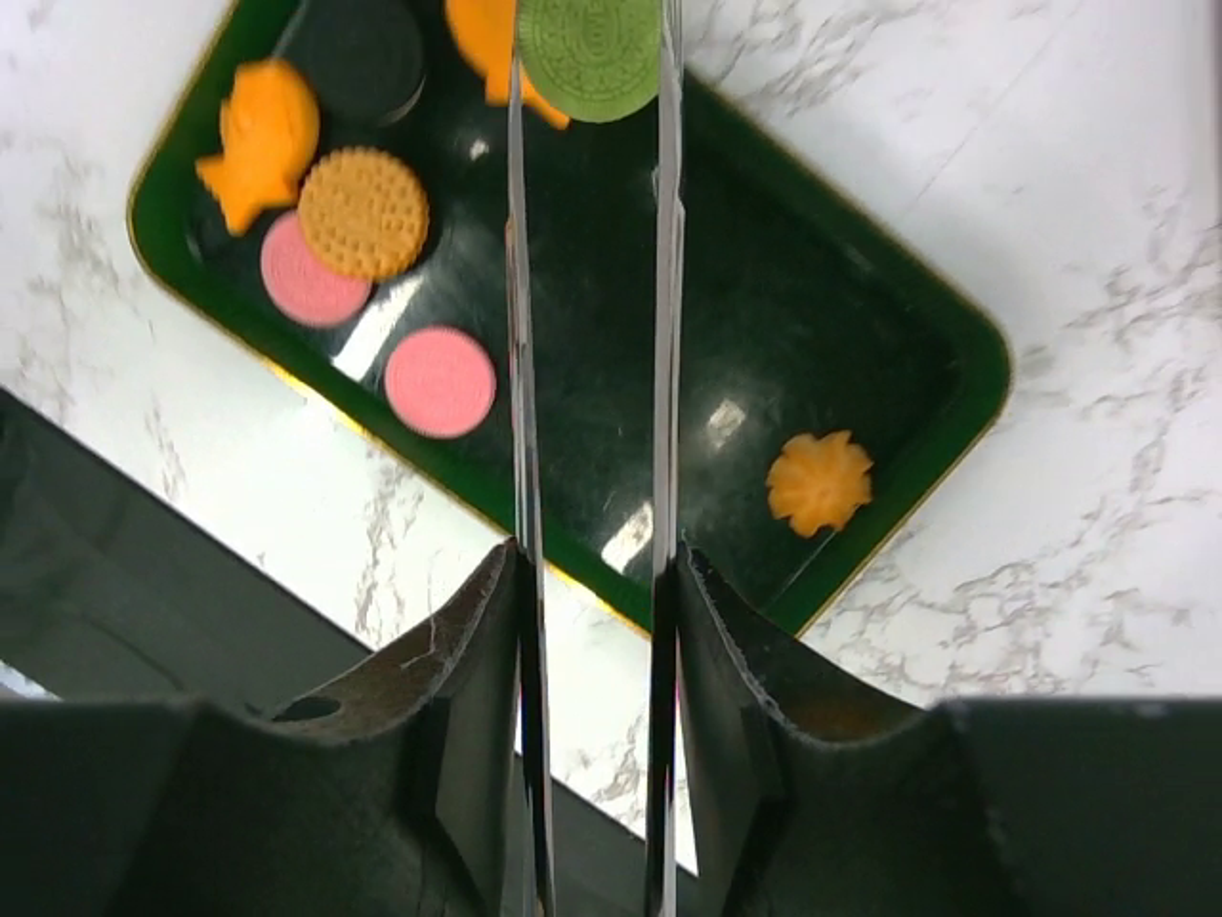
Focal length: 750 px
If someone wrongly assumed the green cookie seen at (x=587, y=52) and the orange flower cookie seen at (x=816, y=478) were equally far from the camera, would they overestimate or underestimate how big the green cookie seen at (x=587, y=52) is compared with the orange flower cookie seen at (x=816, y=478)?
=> overestimate
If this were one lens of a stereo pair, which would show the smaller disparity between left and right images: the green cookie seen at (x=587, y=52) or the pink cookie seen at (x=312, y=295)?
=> the pink cookie
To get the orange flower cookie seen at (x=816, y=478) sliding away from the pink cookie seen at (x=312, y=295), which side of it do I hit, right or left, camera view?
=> left
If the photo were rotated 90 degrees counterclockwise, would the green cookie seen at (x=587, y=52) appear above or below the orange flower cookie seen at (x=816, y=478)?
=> below
